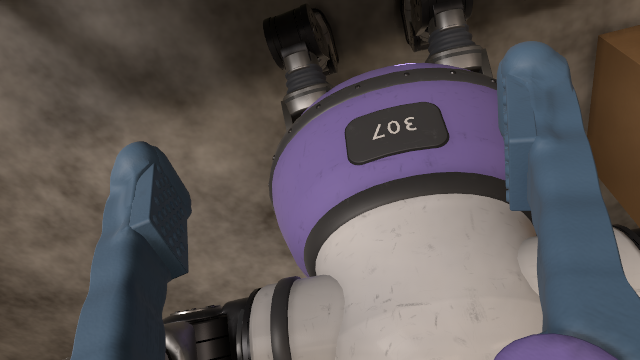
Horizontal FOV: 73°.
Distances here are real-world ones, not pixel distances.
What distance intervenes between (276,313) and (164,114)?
1287 mm

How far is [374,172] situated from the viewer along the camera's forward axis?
47.2 centimetres

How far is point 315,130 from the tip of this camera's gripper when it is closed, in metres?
0.439

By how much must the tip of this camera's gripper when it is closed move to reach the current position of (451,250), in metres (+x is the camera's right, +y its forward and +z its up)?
(0.116, 0.252, -0.078)

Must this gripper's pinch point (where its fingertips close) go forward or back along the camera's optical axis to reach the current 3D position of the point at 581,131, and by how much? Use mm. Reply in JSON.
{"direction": "back", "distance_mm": 45}

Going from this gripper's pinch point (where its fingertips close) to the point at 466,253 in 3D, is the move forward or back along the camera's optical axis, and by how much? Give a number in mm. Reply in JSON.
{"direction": "forward", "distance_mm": 248}

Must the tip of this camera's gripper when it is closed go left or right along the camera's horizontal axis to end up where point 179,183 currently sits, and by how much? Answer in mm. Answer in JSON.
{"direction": "left", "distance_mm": 48}

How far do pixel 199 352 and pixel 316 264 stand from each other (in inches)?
6.09

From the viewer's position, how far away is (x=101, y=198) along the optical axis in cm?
178.0

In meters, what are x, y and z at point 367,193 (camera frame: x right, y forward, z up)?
(0.051, 0.458, -0.014)

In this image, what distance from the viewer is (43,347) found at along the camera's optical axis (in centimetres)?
248.9

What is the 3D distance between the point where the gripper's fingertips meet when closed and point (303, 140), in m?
0.447

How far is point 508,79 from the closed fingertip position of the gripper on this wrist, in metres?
0.054

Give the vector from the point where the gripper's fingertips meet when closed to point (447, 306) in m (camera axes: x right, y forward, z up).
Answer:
(0.102, 0.215, -0.118)

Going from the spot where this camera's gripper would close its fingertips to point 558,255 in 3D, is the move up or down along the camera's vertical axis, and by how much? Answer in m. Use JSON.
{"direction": "down", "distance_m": 0.027}

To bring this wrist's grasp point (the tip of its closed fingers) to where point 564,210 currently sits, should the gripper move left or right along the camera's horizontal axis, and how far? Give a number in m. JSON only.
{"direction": "right", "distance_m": 0.040}

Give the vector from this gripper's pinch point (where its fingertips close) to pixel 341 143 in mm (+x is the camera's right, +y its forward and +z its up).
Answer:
(24, 387, 30)

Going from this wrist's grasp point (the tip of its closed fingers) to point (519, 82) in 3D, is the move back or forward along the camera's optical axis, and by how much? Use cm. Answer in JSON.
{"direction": "back", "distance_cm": 2.8}

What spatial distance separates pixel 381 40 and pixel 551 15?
0.517 meters

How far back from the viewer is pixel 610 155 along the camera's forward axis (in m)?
1.435
